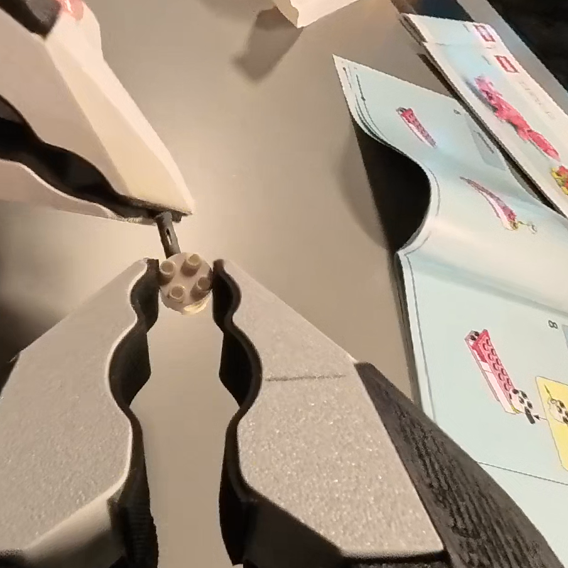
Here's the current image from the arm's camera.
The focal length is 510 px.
Find the distance between the spot at pixel [267, 236] and the camera. (Unit: mm) about 236 millimeters
Give the depth of the spot at pixel [546, 139] relative to the camera. (Unit: mm) about 449 millimeters
Please tell me the depth of the spot at pixel [121, 202] as seen from the camera. (Unit: mm) about 144 millimeters
Find the real distance, not the image one, between the spot at pixel [322, 464] and the spot at pixel [121, 202]. (Unit: mm) about 100 millimeters
distance from camera to the spot at pixel [259, 532] in mm? about 70 millimeters
